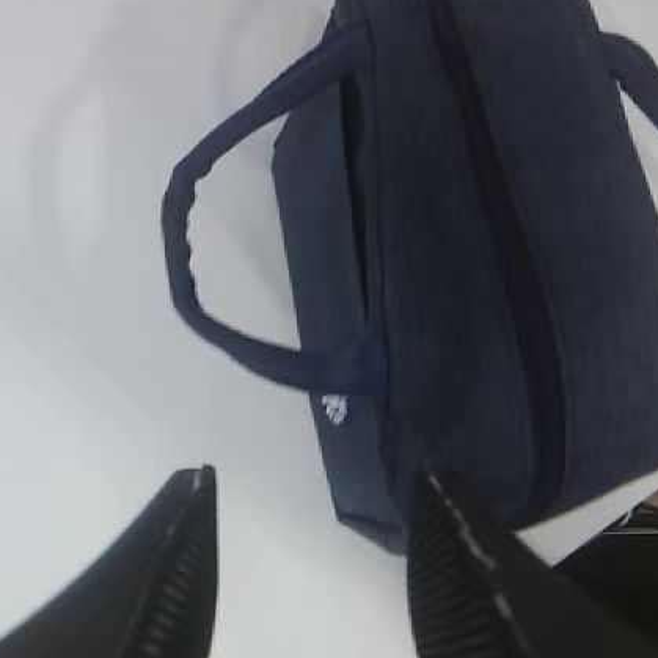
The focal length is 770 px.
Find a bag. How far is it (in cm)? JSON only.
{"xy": [501, 333], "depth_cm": 23.0}
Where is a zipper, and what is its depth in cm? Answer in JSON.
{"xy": [533, 322], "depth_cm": 22.6}
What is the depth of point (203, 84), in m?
0.475
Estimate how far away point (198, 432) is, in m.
0.436
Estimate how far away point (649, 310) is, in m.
0.230
